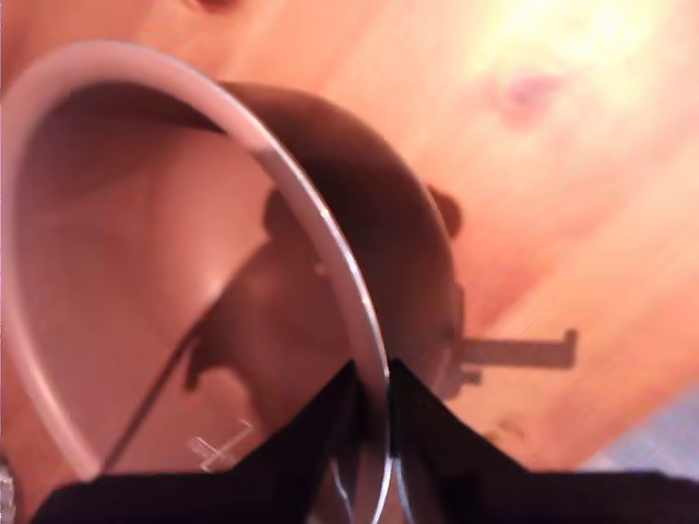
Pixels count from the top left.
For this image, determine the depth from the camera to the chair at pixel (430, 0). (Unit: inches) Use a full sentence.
There isn't a chair in this view.
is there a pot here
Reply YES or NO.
YES
